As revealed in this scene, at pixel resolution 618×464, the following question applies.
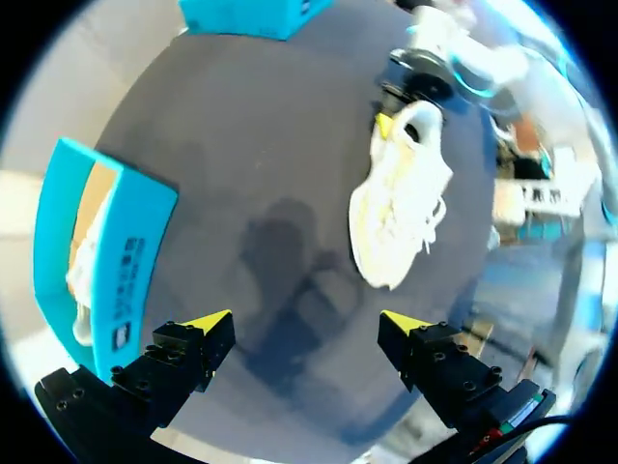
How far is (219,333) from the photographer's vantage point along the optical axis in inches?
3.34

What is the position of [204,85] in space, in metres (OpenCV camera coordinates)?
(-0.204, -0.298, 0.282)

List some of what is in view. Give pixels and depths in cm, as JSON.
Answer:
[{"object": "sneaker", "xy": [400, 194], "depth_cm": 22.3}]

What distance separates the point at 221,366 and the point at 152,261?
21.7 cm

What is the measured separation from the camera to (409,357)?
0.068 meters

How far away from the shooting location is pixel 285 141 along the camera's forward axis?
0.994ft

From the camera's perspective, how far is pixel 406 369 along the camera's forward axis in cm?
6.8

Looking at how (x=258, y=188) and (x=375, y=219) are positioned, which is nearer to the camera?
(x=375, y=219)

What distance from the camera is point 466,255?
0.350 metres

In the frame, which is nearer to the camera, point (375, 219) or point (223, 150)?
point (375, 219)

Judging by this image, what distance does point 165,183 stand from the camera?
0.904ft

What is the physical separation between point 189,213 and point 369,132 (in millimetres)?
334

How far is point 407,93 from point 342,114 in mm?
126

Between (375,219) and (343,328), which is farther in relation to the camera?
(343,328)

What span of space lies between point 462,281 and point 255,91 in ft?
1.870

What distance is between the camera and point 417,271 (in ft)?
1.085

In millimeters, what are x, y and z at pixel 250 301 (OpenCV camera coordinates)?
(-87, 99, 294)

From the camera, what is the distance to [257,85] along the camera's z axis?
0.296 m
